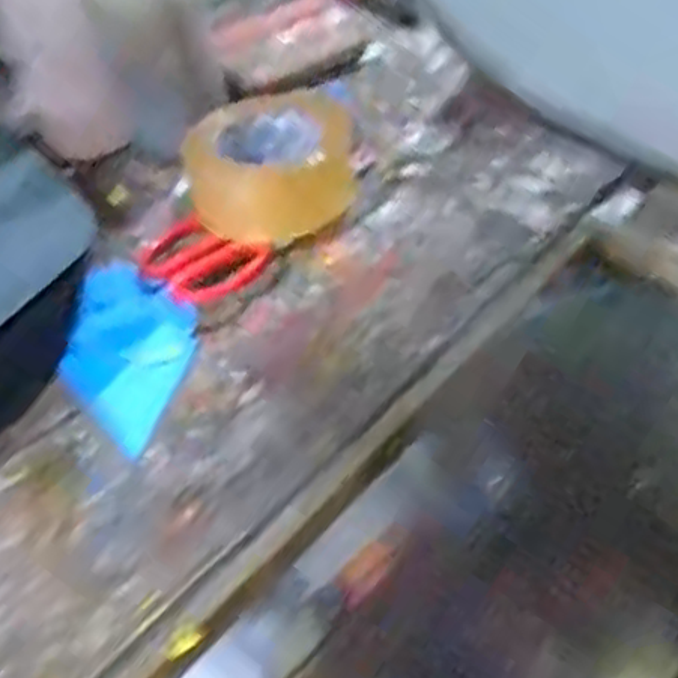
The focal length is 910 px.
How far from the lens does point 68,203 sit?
2.073 ft

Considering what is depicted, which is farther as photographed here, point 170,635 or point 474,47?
point 474,47

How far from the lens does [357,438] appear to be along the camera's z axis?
0.56 metres

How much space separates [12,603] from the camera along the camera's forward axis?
499mm

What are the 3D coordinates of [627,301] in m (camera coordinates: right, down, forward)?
(0.193, -0.024, 0.612)

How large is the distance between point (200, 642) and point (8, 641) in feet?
0.35

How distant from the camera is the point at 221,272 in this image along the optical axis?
64.0cm

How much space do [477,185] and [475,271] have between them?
3.54 inches

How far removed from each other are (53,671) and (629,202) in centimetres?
50.3

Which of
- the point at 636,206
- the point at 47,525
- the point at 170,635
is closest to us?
the point at 170,635

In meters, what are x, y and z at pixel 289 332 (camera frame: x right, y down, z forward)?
(-0.033, -0.002, 0.609)

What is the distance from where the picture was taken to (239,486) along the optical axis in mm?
533

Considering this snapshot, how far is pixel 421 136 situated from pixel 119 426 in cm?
33.7

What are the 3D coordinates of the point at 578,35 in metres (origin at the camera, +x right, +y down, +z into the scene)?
(0.160, -0.201, 0.628)

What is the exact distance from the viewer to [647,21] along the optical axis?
621mm

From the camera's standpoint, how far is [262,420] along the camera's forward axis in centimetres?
56.7

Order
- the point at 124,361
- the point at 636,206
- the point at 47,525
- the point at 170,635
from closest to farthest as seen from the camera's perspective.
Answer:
the point at 170,635
the point at 47,525
the point at 124,361
the point at 636,206

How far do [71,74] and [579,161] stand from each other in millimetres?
391

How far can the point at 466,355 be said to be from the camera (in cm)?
58.9

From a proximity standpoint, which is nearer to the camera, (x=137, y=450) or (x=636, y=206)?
(x=137, y=450)

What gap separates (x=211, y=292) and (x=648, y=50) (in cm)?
33.7

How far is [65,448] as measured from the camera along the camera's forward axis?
0.56 meters

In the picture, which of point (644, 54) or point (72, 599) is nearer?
point (72, 599)
